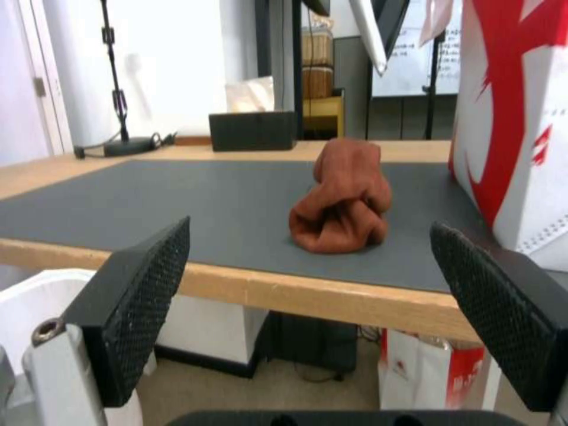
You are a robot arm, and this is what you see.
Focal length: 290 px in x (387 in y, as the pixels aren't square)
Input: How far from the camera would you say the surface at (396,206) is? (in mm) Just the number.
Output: 381
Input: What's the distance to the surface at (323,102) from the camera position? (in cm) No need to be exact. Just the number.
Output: 237
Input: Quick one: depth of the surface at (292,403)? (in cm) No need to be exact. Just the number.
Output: 108
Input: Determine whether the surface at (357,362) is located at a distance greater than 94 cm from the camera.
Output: yes
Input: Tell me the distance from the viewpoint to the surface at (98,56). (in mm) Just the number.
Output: 1005
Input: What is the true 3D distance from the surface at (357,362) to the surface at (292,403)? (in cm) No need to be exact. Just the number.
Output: 30
